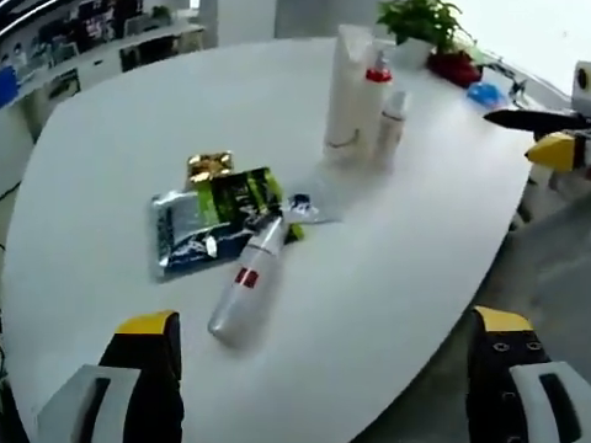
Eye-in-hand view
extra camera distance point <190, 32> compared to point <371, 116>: 1.437 m
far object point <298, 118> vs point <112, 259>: point <298, 118>
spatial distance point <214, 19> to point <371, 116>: 2.632 m
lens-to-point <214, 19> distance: 1.925 m
